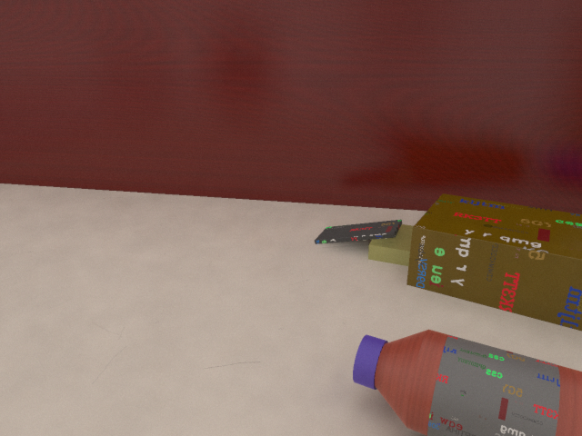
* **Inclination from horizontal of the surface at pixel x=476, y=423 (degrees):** 75
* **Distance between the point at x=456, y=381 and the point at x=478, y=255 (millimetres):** 170
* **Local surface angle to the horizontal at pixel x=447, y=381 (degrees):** 43
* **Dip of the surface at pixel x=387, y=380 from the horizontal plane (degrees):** 74
